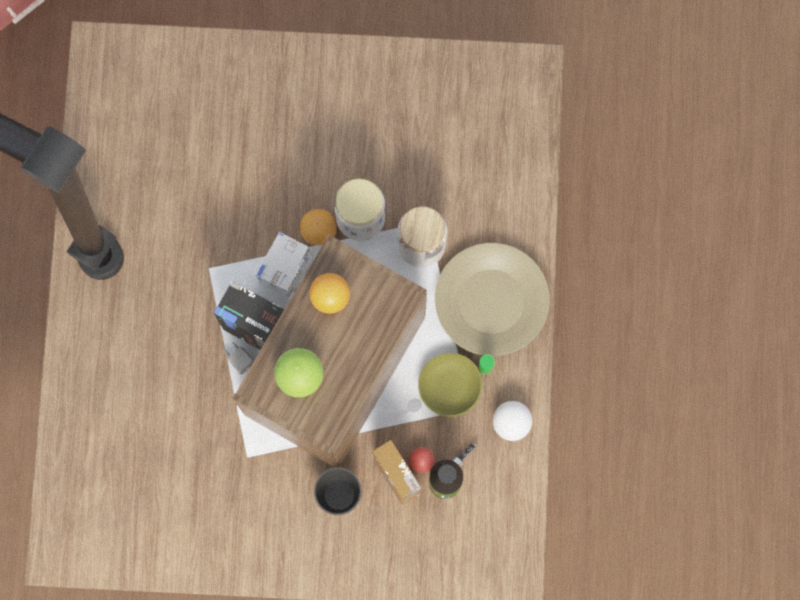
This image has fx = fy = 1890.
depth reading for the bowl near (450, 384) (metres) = 3.26
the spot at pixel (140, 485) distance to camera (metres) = 3.23
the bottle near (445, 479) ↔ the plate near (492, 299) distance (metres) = 0.38
